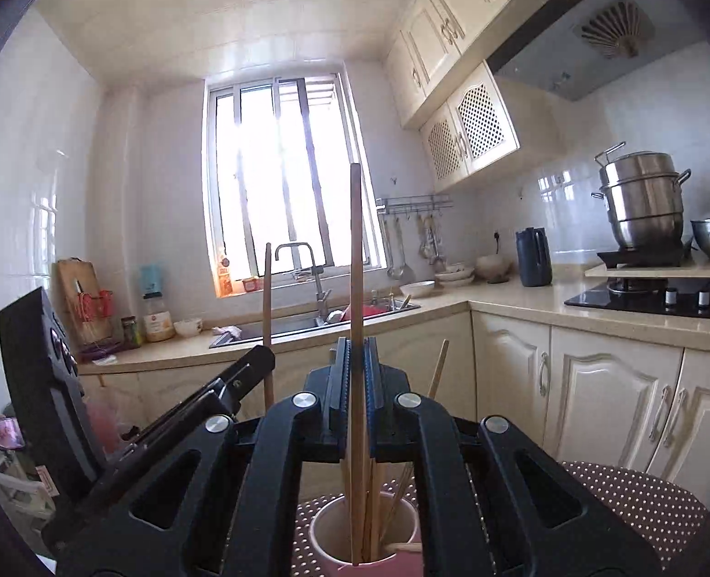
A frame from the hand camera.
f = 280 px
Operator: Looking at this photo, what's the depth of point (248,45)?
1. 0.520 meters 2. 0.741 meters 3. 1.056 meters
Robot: 3
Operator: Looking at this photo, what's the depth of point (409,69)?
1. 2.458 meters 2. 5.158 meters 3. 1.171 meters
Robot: 3
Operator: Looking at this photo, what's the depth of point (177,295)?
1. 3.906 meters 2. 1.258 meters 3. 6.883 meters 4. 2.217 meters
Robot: 2
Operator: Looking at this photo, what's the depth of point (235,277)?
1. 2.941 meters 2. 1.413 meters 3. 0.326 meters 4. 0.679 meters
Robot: 2
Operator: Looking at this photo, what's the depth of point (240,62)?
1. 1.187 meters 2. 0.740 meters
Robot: 1
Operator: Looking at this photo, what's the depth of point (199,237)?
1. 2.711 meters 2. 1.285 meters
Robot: 2
